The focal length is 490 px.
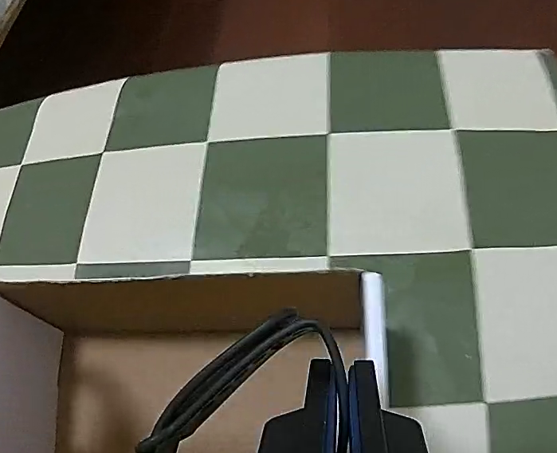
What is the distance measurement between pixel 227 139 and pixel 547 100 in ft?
0.683

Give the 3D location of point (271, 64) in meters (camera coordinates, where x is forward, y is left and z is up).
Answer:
(0.327, 0.007, 0.112)

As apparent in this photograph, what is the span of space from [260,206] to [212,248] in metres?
0.036

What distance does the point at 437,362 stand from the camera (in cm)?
22.1

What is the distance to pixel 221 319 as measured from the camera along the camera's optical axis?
22.6 centimetres

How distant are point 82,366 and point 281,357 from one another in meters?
0.112

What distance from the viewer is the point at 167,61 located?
991 millimetres

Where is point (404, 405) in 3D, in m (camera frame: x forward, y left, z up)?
(0.215, -0.058, -0.084)

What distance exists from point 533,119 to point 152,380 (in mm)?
271

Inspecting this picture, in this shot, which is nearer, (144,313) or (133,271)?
(144,313)

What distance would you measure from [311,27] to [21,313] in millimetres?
895

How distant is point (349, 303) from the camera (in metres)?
0.202

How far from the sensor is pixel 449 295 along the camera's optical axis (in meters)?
0.235

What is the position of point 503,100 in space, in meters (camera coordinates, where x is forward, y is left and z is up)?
(0.284, -0.141, 0.082)

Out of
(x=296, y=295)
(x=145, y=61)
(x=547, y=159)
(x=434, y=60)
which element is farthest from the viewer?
(x=145, y=61)

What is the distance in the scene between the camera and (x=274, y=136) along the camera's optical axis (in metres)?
0.297

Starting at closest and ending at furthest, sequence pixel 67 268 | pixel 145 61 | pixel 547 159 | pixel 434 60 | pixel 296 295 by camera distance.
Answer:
1. pixel 296 295
2. pixel 547 159
3. pixel 67 268
4. pixel 434 60
5. pixel 145 61

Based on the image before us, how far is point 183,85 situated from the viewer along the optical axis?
332 mm

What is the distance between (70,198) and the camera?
0.305 m

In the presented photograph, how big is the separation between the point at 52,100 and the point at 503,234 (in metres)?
0.338

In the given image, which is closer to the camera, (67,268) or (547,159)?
(547,159)

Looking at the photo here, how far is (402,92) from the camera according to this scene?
0.977ft

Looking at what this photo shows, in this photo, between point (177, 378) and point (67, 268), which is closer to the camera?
point (177, 378)
